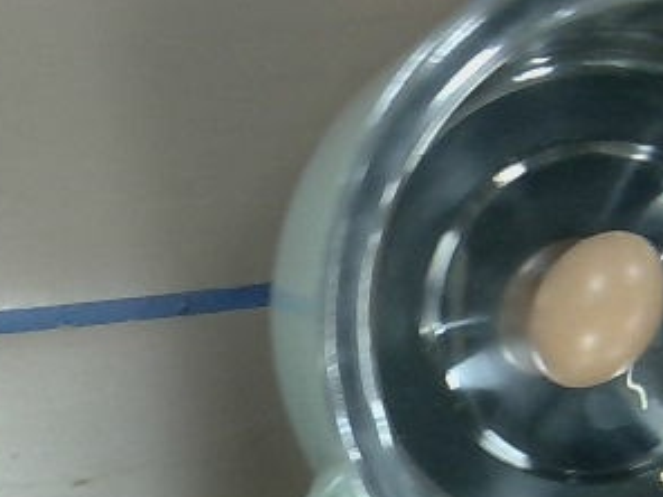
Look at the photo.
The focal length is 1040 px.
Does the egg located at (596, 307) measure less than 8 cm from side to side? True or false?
True
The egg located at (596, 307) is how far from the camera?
379 mm, roughly.
